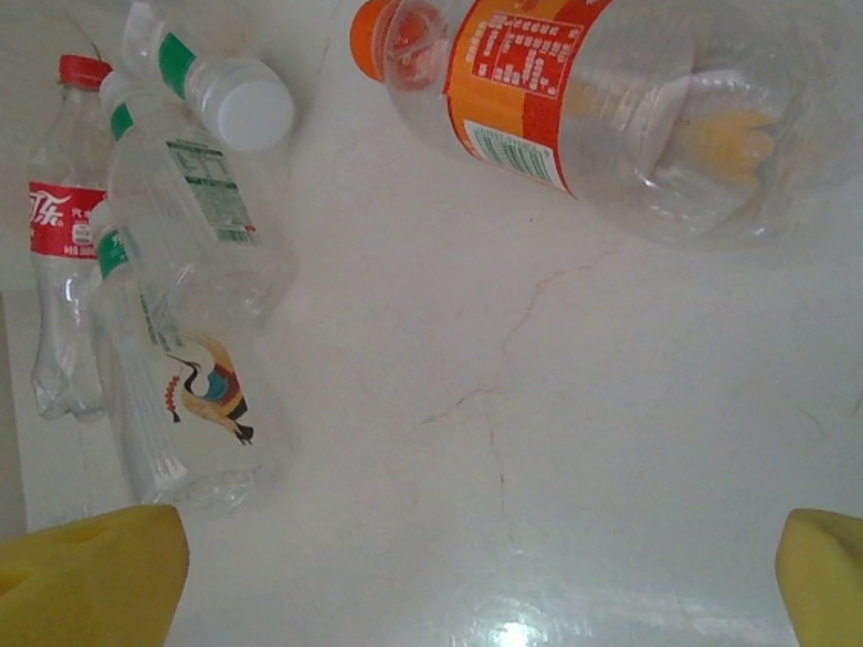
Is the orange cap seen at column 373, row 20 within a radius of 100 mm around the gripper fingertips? No.
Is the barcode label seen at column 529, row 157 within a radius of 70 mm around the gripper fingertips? No.
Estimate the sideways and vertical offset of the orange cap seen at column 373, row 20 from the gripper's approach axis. Left 37 mm, then up 73 mm.
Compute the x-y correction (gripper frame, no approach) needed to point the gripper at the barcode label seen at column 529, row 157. Right 12 mm, then up 40 mm.
